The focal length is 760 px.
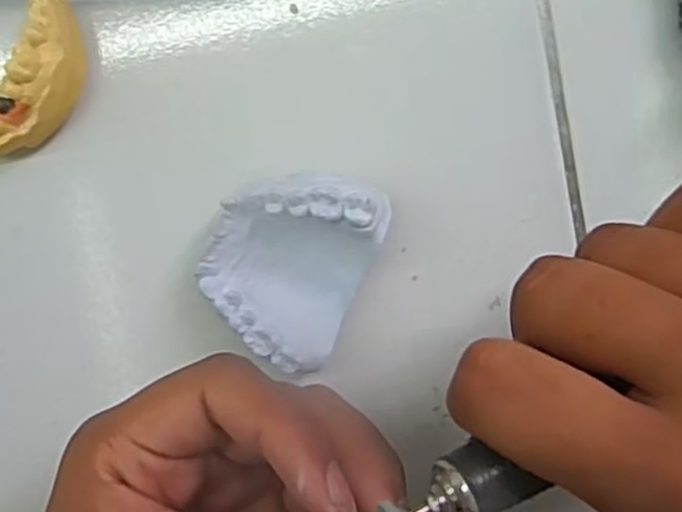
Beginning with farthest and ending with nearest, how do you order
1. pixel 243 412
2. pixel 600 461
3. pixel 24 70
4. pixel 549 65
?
pixel 549 65 → pixel 24 70 → pixel 243 412 → pixel 600 461

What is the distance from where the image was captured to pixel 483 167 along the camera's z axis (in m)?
0.253

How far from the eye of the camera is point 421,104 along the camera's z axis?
0.824 feet

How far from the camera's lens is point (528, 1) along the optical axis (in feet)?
0.802

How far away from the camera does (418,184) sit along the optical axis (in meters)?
0.254

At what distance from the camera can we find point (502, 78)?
0.817 ft

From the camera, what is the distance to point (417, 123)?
25.2 cm

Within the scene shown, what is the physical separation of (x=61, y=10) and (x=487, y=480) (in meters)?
0.180

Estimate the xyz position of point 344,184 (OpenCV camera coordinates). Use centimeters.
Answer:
(0.1, -2.2, 23.3)

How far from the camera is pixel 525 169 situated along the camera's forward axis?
253mm

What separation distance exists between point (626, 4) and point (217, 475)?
187 millimetres

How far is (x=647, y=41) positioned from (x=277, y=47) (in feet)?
0.380

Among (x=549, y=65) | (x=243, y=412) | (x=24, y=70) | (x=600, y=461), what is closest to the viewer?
(x=600, y=461)

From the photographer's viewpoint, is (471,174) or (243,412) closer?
(243,412)

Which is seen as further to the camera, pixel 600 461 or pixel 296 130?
pixel 296 130

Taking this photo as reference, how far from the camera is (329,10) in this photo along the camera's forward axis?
24.5cm

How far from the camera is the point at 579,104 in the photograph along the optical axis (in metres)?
0.248

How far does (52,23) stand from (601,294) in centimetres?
17.1

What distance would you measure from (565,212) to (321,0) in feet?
0.344

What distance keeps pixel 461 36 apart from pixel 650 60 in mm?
59

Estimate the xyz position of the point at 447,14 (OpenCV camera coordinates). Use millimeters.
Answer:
(34, -77, 246)

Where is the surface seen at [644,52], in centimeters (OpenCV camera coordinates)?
(9.4, -6.3, 24.3)
